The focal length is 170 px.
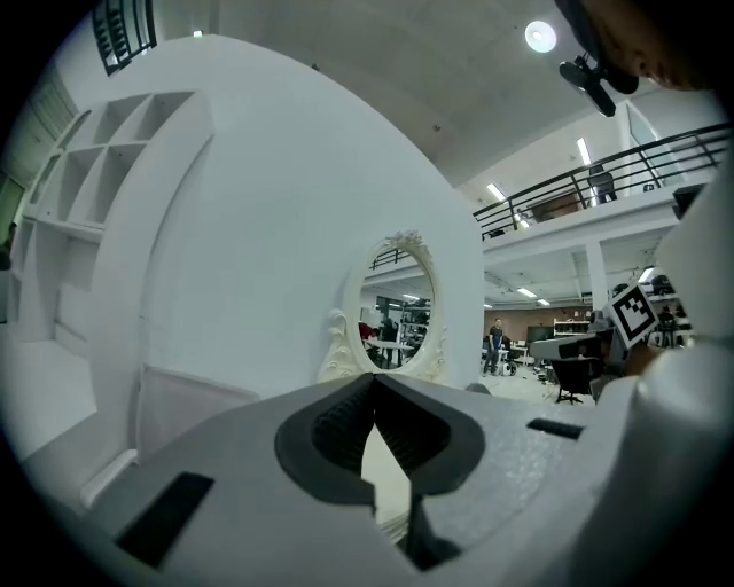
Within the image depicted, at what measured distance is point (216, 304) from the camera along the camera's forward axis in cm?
48.5

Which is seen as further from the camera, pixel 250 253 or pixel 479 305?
pixel 479 305

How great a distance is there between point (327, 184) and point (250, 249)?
0.428 m

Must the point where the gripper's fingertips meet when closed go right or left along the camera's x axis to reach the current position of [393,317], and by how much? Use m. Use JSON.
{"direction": "right", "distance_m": 0.105}

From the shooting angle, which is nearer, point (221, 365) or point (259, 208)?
point (221, 365)

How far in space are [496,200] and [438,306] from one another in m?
6.164

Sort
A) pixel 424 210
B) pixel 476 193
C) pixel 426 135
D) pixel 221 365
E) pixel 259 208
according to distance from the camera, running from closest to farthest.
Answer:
pixel 221 365
pixel 259 208
pixel 424 210
pixel 426 135
pixel 476 193

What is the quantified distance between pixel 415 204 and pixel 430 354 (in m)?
0.820

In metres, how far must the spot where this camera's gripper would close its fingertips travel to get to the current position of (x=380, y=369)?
0.633

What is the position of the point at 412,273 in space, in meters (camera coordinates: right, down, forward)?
(0.215, -0.091, 0.847)

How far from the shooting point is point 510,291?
14.253 ft

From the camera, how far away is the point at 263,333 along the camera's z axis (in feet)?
1.793

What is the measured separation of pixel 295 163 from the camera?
0.630 metres

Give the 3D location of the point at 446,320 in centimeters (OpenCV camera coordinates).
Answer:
(43.2, 16.0, 91.1)

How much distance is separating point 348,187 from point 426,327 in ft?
2.591

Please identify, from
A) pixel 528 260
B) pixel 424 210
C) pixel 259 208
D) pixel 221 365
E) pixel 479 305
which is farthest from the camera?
pixel 528 260

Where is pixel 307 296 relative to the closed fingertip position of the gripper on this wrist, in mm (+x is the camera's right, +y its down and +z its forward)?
(-236, -36, 515)

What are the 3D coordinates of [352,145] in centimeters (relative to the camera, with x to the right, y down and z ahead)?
(-8.7, -78.3, 76.0)

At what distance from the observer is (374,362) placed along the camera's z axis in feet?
2.293

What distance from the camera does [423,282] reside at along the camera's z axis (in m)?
0.885

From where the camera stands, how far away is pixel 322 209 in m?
0.670

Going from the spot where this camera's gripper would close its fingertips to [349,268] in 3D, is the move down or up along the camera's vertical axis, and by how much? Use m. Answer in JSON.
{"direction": "up", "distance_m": 0.147}

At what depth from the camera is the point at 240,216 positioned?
1.755 ft

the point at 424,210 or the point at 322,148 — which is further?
the point at 424,210

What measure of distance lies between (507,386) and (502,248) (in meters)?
3.470

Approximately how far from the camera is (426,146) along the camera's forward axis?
3.731 m

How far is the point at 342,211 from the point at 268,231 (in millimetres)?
312
